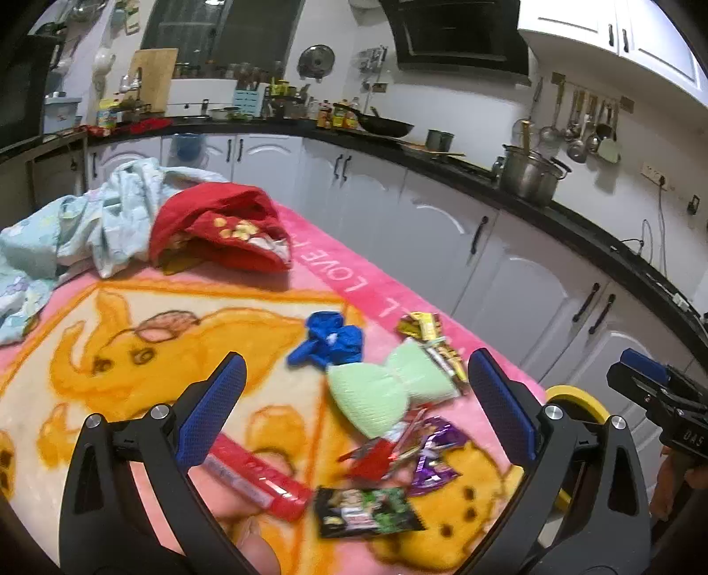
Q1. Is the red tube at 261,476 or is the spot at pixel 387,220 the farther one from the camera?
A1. The spot at pixel 387,220 lies farther out.

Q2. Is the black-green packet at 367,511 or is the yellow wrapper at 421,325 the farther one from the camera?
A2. The yellow wrapper lies farther out.

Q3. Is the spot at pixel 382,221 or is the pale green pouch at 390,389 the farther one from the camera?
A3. The spot at pixel 382,221 lies farther out.

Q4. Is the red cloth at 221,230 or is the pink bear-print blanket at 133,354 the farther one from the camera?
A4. The red cloth lies farther out.

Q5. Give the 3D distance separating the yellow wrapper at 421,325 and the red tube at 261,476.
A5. They're about 0.254 meters apart.

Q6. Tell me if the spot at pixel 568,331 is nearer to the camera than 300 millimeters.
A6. no

